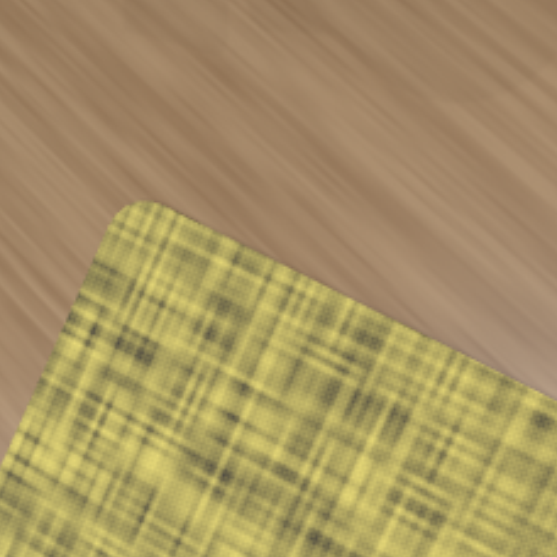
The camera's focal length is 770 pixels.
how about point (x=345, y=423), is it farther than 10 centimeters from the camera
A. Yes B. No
A
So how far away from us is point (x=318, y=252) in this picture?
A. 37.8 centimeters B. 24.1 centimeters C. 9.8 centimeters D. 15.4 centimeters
B
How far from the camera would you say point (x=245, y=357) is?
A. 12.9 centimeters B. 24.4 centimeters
B
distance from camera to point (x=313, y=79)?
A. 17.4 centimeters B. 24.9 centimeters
B
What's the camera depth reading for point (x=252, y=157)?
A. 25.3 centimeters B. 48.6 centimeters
A
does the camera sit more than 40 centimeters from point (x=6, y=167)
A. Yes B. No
B
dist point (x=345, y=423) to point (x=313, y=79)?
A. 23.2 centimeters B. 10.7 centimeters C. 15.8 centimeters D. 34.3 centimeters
B
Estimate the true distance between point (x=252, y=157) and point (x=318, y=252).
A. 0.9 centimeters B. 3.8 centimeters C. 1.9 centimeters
B
